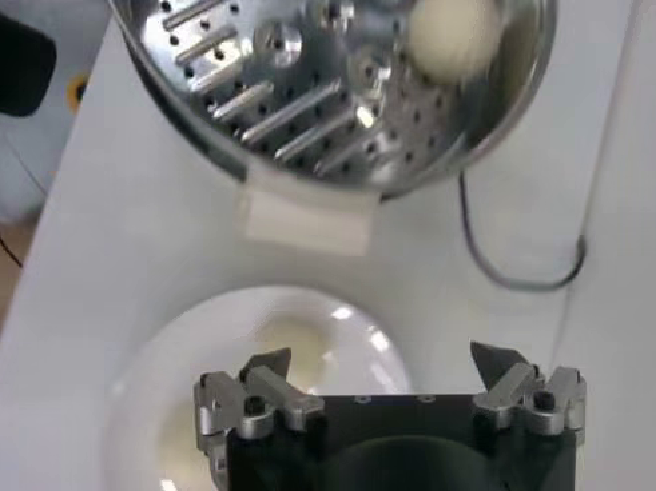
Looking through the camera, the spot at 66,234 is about 43.6 cm away.
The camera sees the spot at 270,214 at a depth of 27.9 cm.
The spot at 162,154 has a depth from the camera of 45.4 cm.
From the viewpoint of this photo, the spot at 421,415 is 14.9 cm away.
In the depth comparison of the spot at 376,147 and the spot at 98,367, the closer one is the spot at 376,147.
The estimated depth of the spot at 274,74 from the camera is 32.7 cm.
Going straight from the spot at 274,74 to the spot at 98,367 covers 32.3 cm.
